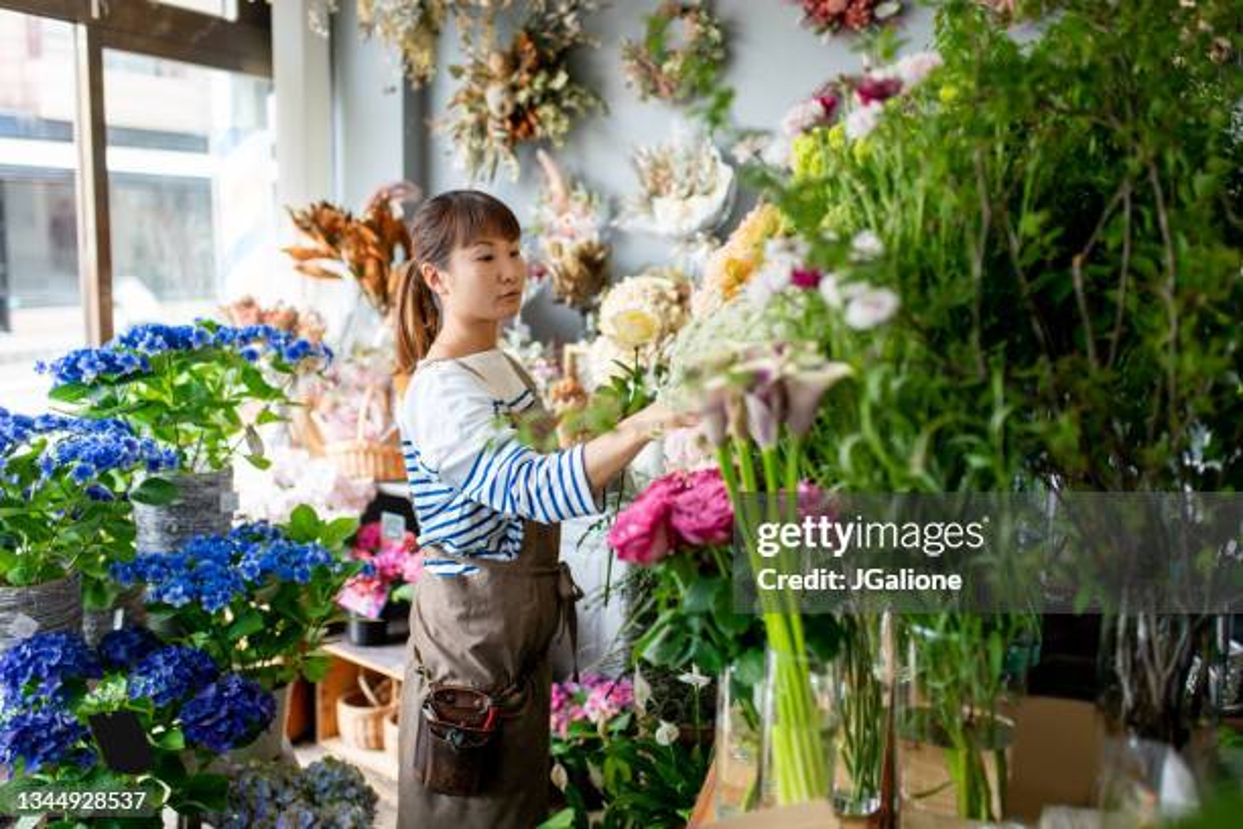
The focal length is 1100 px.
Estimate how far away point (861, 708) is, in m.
0.994
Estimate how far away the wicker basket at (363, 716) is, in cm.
317.6
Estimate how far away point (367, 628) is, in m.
3.141
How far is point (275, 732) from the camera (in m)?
1.722
